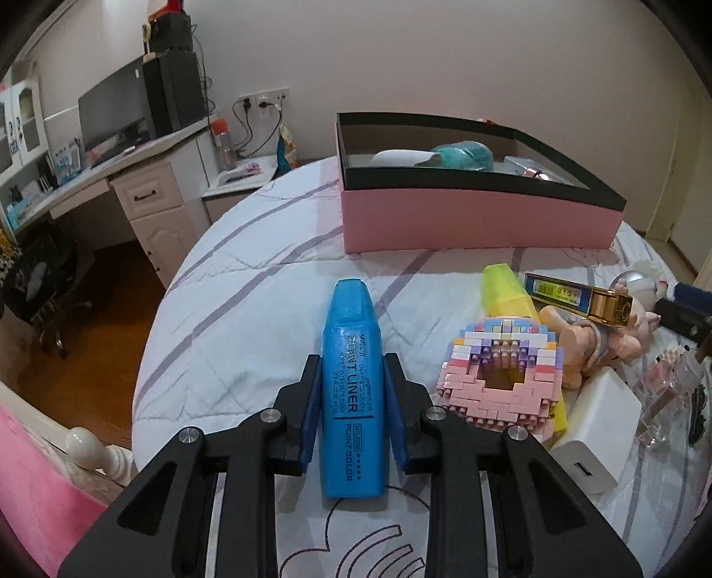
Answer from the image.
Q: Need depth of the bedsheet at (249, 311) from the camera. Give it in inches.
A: It's about 5.5 inches away.
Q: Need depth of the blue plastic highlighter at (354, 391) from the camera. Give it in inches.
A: It's about 3.8 inches away.
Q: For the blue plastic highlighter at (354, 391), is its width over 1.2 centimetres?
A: yep
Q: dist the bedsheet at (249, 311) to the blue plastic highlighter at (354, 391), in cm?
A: They're about 7.5 centimetres apart.
